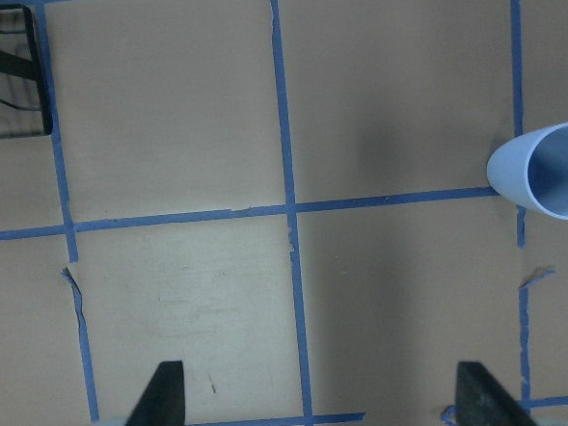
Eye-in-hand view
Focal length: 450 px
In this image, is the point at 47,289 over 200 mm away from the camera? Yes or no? Yes
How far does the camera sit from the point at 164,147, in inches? Roughly 18.5 in
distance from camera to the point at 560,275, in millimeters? Roughly 475 mm
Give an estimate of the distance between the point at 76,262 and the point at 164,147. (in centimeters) Roughly 15.9 cm
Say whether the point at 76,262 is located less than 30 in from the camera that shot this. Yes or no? Yes
